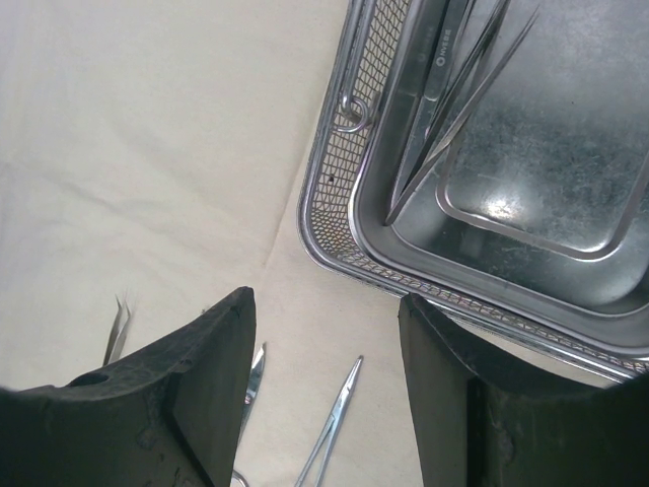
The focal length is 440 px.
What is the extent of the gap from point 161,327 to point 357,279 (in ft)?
0.678

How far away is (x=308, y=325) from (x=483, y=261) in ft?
0.391

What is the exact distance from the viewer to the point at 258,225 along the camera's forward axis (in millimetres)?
304

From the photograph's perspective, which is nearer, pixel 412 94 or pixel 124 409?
pixel 124 409

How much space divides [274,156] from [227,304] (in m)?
0.185

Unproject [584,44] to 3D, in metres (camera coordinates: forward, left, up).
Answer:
(0.215, -0.130, 0.099)

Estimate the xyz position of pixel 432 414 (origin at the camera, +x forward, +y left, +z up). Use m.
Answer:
(0.098, -0.025, -0.039)

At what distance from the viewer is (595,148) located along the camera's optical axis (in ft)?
0.705

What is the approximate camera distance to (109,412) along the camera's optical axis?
2.08 inches

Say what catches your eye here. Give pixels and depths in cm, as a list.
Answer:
- steel tray (326, 214): 21.5 cm

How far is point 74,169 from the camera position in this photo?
378 millimetres

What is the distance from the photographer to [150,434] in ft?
0.211

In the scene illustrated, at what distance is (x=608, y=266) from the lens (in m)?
0.215

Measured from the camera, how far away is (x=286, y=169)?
29.2 cm

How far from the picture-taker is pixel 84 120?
0.369m

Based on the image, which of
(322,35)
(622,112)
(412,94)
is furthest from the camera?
(322,35)

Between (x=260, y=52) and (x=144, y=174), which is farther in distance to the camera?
(x=144, y=174)
